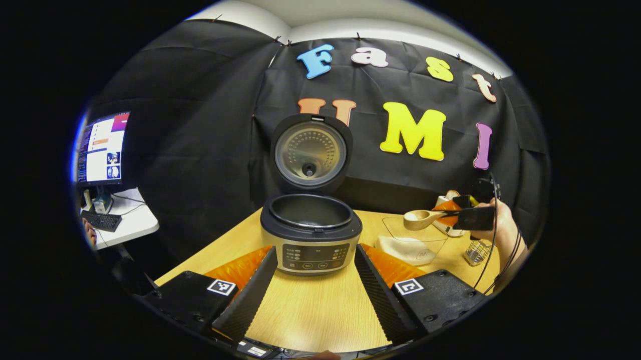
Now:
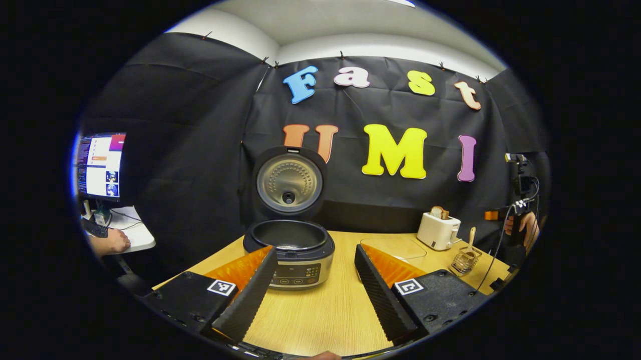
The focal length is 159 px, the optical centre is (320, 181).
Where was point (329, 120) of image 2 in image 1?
[346, 95]
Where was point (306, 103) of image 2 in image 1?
[322, 78]
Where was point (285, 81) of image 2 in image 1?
[299, 57]
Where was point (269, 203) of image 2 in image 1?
[287, 176]
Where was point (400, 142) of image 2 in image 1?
[420, 122]
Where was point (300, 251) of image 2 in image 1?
[327, 229]
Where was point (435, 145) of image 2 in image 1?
[453, 129]
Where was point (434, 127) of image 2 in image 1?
[453, 112]
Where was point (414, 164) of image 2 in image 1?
[432, 145]
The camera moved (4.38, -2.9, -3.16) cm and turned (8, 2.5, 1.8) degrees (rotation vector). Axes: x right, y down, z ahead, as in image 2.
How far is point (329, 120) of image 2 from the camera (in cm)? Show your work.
In image 1: (346, 95)
Lens distortion: too large to triangulate
Depth ~ 81.9 cm
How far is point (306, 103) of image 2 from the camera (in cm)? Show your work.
In image 1: (322, 78)
Lens distortion: too large to triangulate
Depth ~ 85.9 cm
